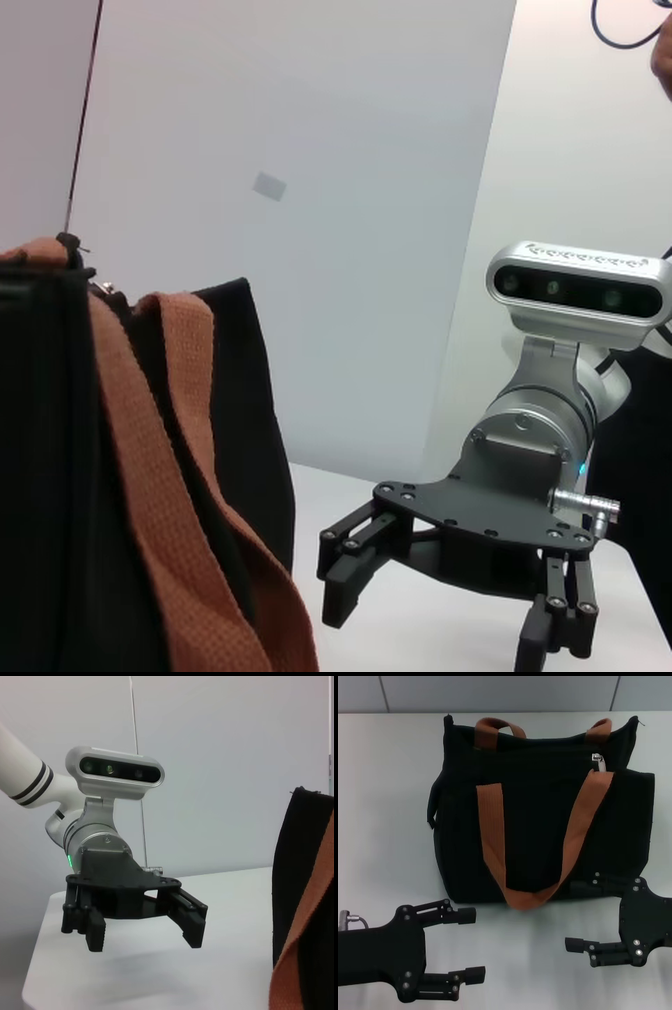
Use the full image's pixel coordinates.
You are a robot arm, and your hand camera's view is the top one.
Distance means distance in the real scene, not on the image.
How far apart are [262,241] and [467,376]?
1.147m

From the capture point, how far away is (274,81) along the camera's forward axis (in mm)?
837

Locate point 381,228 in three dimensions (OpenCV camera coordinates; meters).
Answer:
(0.045, -0.105, 0.833)

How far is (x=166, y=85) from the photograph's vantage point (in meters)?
0.857

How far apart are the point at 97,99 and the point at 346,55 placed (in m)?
0.255

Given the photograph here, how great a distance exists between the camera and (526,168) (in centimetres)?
183.8

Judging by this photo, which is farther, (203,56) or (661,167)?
(661,167)

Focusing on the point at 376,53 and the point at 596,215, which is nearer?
the point at 376,53

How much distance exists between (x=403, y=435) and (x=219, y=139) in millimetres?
348

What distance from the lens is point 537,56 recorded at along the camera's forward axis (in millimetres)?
1808

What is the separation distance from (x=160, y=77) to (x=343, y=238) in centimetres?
24.2

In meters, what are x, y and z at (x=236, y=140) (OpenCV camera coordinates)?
(-0.099, -0.193, 0.850)

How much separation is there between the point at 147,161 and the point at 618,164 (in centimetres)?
123.9

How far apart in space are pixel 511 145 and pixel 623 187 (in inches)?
9.95

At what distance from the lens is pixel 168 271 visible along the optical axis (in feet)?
2.871

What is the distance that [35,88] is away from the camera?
79.3 centimetres

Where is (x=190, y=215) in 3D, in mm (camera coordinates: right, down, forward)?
(-147, -121, 866)

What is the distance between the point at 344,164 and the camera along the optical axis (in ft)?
2.732

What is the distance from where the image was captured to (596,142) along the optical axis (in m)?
1.808

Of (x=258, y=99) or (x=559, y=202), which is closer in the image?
(x=258, y=99)

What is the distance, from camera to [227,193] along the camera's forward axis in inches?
33.73
